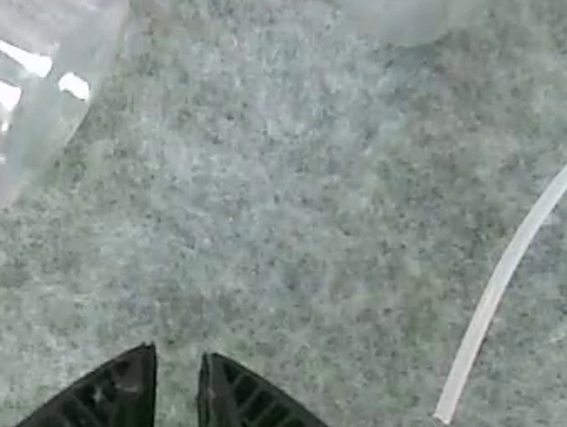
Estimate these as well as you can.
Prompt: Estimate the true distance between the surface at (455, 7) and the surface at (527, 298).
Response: approx. 62 mm

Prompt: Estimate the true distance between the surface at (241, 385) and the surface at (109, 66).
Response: approx. 68 mm

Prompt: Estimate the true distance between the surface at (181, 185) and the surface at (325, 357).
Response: approx. 43 mm

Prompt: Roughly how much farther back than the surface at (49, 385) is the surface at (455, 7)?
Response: approx. 27 mm

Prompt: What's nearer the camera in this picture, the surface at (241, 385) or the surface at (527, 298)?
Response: the surface at (241, 385)

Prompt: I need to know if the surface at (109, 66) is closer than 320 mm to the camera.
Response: yes

